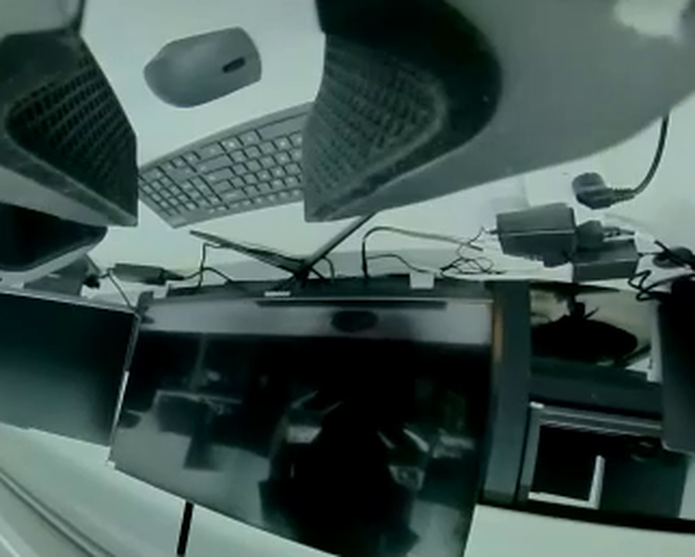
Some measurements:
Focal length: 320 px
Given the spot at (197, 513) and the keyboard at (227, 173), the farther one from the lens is the spot at (197, 513).
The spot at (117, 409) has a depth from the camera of 51.5 cm.
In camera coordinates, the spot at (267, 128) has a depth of 35.1 cm.
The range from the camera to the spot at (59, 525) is 71.5 cm.
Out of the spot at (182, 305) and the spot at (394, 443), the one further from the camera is the spot at (182, 305).
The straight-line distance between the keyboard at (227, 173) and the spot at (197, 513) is 95.5 cm.
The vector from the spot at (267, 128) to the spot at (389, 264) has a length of 34.4 cm.
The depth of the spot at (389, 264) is 62.8 cm.
